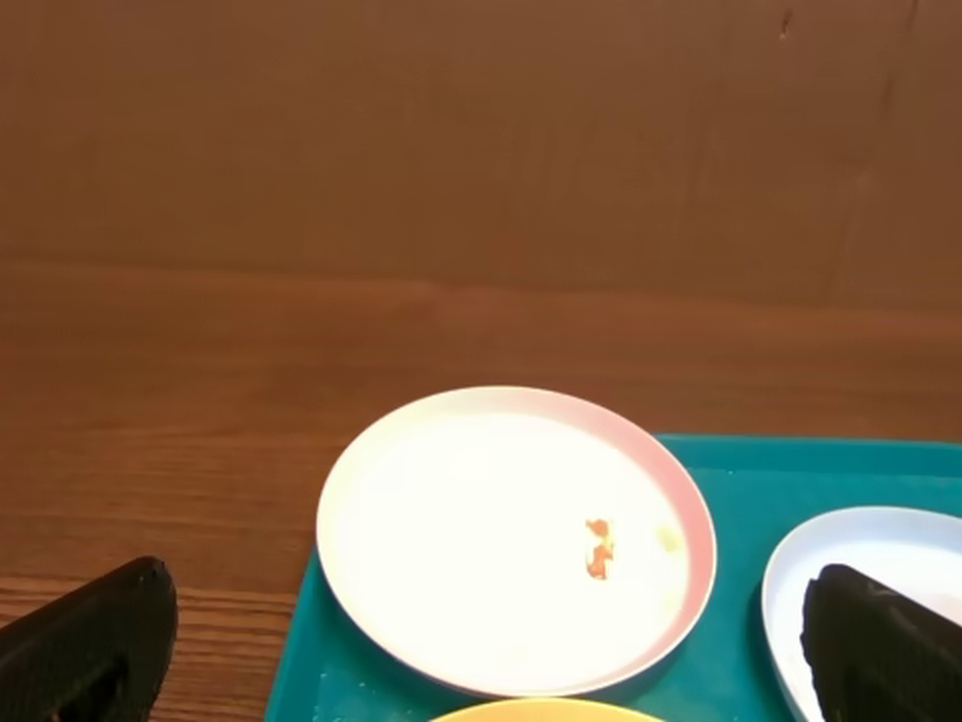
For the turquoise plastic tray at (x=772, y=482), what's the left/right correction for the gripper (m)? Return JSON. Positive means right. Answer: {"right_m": 0.166}
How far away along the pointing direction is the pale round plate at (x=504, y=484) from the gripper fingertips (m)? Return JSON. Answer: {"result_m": 0.217}
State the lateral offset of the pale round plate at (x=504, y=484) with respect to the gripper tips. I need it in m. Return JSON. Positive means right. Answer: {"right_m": 0.007}
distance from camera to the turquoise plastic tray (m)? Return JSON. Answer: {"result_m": 0.383}
